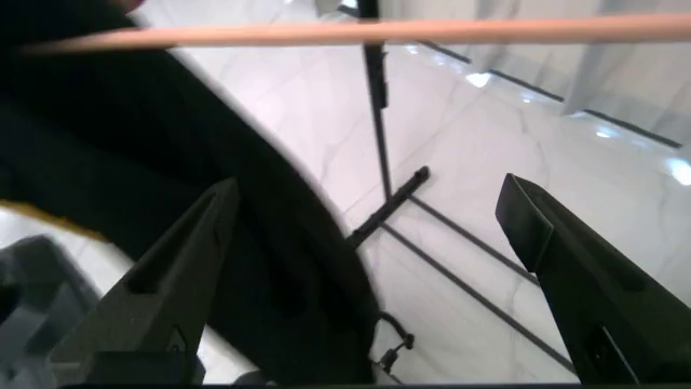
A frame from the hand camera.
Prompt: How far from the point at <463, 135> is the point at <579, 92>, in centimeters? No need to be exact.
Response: 41 centimeters

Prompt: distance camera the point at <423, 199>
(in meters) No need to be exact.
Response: 1.21 meters

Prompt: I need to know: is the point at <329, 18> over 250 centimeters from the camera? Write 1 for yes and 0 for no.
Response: 0

